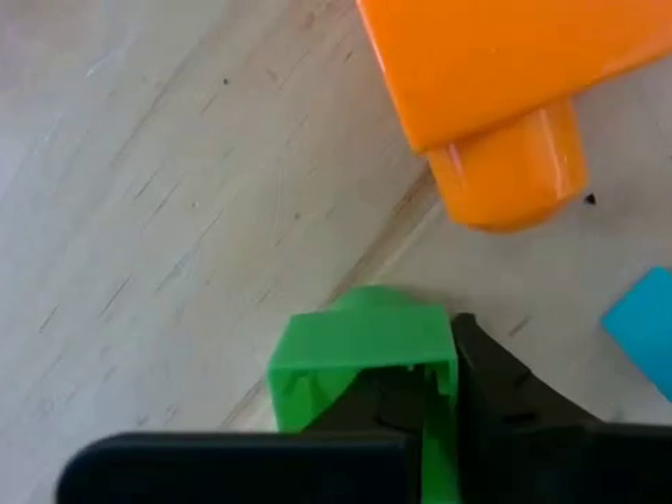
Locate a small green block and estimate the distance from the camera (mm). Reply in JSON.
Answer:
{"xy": [366, 349], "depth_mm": 80}

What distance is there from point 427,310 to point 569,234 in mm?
38

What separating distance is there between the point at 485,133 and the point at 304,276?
0.057m

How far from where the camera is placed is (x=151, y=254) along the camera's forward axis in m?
0.113

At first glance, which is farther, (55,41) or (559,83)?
(55,41)

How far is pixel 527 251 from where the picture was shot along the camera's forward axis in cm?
10.1

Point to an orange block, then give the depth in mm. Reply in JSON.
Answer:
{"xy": [518, 84], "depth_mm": 61}

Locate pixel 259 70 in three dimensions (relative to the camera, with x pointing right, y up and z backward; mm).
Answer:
(-15, 37, -95)

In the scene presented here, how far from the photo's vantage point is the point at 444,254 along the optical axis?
10.4 cm

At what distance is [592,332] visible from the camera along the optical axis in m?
0.106

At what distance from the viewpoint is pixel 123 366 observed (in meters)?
0.125

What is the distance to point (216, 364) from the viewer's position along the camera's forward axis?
122mm

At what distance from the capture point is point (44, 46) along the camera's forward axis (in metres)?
0.099

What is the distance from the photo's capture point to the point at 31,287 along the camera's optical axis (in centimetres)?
12.0

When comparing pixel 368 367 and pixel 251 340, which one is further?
pixel 251 340

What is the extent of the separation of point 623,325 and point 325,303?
70mm

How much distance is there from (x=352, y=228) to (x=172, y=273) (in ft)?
0.149

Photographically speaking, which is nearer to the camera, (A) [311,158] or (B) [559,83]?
(B) [559,83]

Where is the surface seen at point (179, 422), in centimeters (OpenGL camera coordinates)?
(-4.3, -4.7, -13.0)
